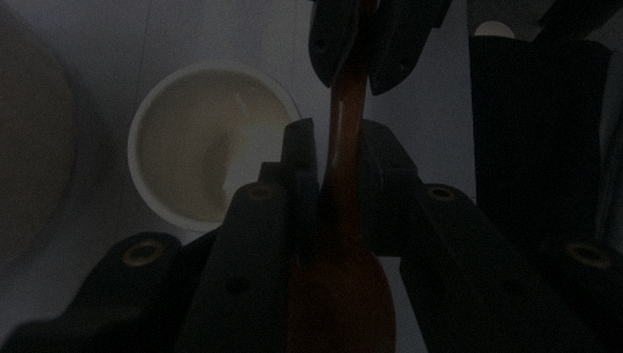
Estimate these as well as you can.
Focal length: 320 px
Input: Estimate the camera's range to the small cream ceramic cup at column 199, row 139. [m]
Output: 0.149
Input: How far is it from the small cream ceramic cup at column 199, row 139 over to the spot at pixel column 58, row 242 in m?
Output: 0.104
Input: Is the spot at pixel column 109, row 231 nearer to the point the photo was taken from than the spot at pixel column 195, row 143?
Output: no
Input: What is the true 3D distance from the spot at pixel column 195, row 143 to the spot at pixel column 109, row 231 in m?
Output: 0.078
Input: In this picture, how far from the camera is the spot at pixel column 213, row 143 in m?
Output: 0.160
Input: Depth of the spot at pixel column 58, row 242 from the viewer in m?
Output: 0.173
